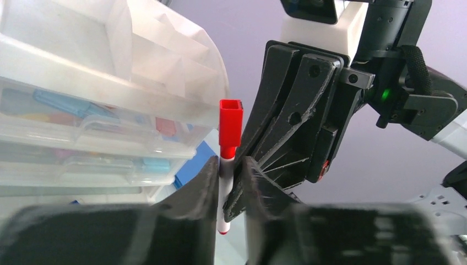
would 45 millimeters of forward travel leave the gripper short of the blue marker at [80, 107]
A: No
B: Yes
B
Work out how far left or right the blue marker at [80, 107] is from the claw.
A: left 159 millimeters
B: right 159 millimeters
A
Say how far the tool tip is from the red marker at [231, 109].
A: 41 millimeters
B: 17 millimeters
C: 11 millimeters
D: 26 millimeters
A
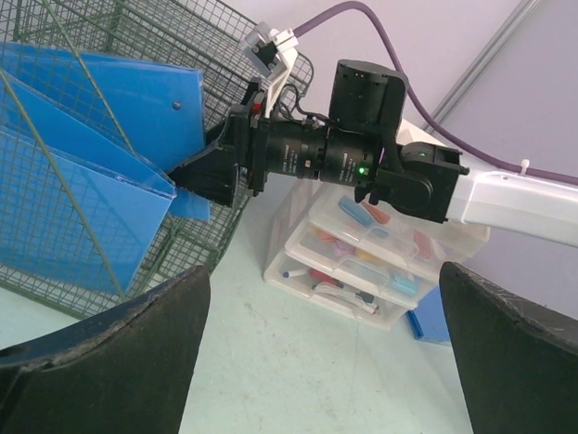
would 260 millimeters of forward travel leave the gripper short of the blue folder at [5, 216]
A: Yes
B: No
B
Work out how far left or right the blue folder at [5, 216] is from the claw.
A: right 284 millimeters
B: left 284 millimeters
B
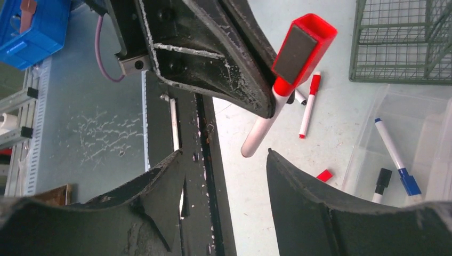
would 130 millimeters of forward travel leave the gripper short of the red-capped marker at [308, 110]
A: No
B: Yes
B
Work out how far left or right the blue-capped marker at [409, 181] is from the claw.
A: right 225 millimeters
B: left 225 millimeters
A
